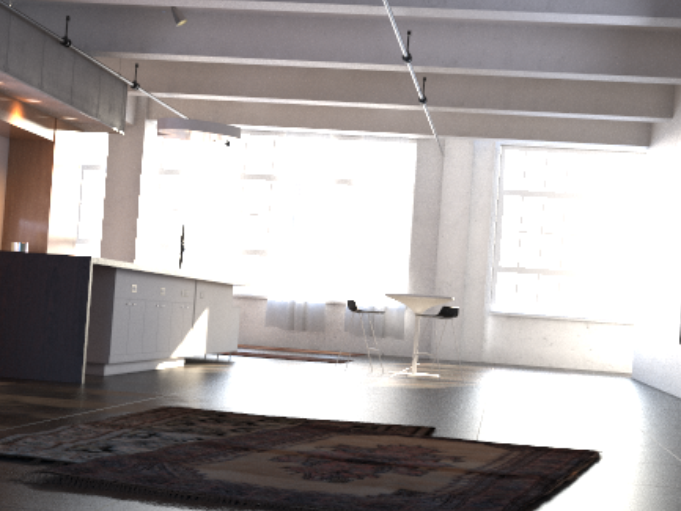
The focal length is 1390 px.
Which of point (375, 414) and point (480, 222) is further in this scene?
point (480, 222)

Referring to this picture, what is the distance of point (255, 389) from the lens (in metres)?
11.3

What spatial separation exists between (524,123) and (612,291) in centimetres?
420

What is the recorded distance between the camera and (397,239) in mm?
23948

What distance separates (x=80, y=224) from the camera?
24799mm

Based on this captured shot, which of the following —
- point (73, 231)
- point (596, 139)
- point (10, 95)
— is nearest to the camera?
point (10, 95)

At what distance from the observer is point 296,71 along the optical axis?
1866 centimetres

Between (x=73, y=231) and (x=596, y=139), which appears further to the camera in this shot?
(x=596, y=139)

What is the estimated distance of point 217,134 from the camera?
53.6 feet

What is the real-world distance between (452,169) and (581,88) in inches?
228

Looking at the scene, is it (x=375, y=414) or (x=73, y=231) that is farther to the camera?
(x=73, y=231)

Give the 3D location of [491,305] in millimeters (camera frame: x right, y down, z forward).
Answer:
(2599, 870, 24032)

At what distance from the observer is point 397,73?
18485 mm

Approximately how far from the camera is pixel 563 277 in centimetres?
2393

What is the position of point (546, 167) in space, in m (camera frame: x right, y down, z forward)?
(3.54, -1.51, 24.05)

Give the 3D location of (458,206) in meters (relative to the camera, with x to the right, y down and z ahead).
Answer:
(2.01, -0.83, 23.79)

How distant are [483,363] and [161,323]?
10522 millimetres

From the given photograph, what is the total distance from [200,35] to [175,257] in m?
6.76

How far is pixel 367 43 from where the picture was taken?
615 inches

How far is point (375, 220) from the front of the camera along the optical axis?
24.1m

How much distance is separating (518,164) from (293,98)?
663 centimetres

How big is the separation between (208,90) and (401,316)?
6.57 metres

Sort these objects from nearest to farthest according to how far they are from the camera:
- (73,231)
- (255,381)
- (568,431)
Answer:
1. (568,431)
2. (255,381)
3. (73,231)
